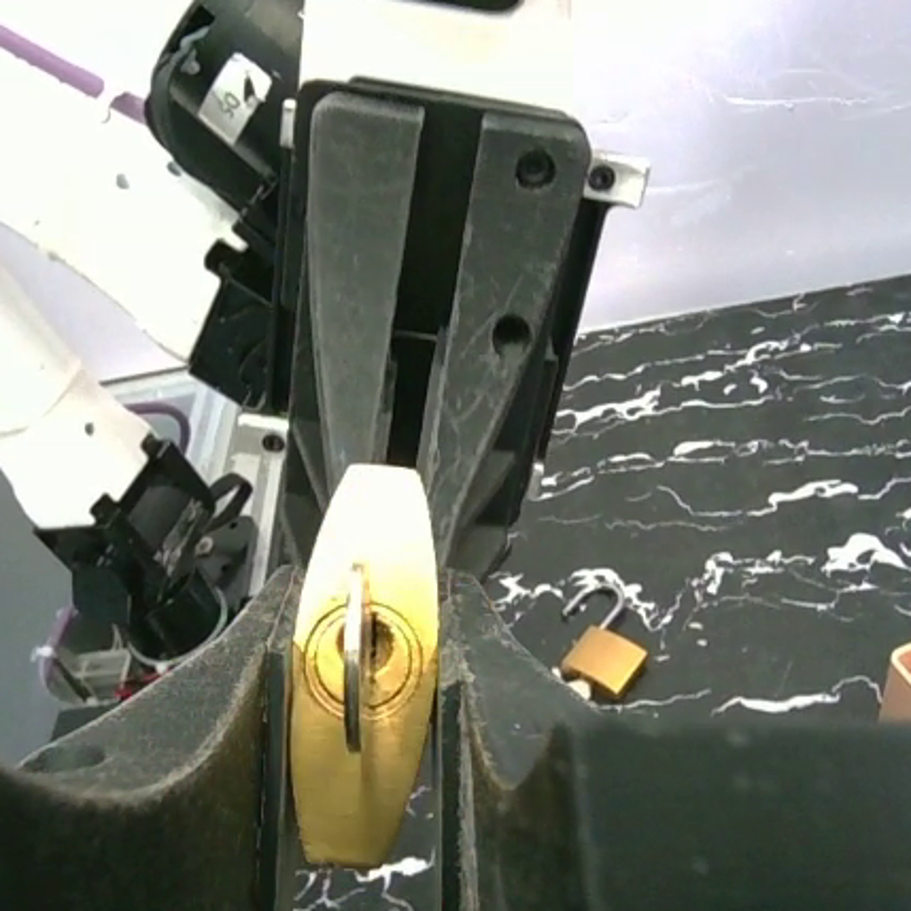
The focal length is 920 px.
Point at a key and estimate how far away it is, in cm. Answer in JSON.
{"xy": [355, 674], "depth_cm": 10.5}
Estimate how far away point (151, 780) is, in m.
0.065
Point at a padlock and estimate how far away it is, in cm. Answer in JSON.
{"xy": [364, 780], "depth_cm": 10.6}
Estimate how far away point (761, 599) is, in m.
0.519
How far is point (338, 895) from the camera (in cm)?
45.3
